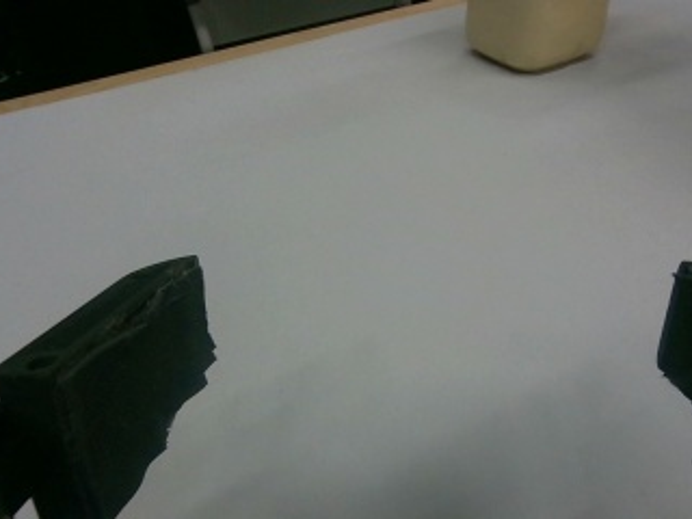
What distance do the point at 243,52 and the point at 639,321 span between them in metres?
0.445

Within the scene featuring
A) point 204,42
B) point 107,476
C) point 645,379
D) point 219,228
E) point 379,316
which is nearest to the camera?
point 107,476

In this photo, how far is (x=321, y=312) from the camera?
0.622 ft

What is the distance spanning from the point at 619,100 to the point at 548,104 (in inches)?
1.81

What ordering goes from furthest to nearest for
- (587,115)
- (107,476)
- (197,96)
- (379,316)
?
(197,96), (587,115), (379,316), (107,476)

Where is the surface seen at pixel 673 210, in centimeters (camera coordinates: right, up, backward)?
(15.3, 2.3, -20.5)

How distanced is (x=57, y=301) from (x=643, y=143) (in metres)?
0.305

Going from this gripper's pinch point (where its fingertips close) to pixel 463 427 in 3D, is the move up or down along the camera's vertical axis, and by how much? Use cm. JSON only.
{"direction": "down", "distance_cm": 4.6}

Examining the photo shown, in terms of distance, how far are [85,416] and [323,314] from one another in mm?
127

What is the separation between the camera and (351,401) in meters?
0.159

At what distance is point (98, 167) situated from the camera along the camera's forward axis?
0.982ft

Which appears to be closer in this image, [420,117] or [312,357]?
[312,357]

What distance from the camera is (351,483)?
0.139 m

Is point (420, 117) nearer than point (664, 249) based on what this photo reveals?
No

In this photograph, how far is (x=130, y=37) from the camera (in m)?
1.497

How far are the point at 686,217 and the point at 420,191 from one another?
4.92 inches

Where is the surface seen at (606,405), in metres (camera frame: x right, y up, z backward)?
(0.084, -0.047, -0.143)

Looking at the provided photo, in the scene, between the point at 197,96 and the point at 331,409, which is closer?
the point at 331,409

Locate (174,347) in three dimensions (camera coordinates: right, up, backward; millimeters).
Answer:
(-29, -15, -82)

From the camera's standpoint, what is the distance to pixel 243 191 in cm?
26.0

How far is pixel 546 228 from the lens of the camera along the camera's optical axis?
0.208 meters

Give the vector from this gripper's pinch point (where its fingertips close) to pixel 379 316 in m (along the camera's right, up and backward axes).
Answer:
(-0.007, -0.015, -0.071)

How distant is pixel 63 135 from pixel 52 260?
0.145m

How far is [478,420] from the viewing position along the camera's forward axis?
147 mm

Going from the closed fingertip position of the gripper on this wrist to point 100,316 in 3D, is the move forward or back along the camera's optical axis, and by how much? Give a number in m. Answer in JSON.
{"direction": "back", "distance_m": 0.039}

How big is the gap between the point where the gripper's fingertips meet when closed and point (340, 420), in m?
0.065

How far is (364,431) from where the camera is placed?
15.0 cm
